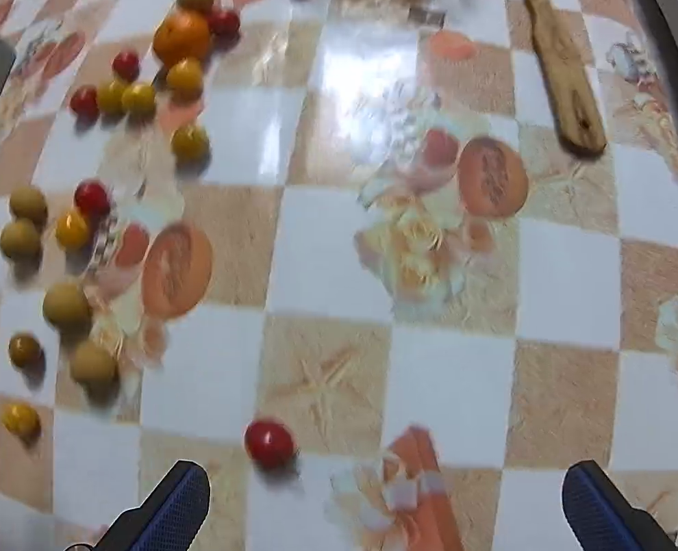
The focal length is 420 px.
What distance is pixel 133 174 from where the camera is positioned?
0.750 ft

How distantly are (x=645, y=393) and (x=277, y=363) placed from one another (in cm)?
19.9

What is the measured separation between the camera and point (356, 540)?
175 mm

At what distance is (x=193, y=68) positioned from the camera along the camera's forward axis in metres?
0.23

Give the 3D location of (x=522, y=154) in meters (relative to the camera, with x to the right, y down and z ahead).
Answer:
(0.103, -0.074, 0.221)

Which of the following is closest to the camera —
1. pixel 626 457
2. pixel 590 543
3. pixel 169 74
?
pixel 590 543

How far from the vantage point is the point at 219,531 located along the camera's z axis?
0.18m

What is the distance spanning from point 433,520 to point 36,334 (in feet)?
0.82

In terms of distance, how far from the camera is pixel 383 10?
0.833ft

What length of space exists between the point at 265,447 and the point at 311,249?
98mm

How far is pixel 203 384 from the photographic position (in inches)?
7.79

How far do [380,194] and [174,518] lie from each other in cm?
17.8

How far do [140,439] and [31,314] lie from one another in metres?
0.11

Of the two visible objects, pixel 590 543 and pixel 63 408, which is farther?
pixel 63 408

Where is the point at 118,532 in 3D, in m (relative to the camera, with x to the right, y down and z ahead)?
(-0.049, 0.051, 0.068)

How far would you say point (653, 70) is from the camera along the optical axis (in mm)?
227

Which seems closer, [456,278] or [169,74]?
[456,278]

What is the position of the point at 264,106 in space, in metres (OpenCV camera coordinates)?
(-0.046, -0.101, 0.235)

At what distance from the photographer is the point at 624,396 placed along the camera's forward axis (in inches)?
7.15

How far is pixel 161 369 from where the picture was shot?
0.658 ft

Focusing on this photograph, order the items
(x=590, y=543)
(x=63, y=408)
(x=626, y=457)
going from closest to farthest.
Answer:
(x=590, y=543), (x=626, y=457), (x=63, y=408)

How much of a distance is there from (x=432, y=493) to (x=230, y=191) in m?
0.19
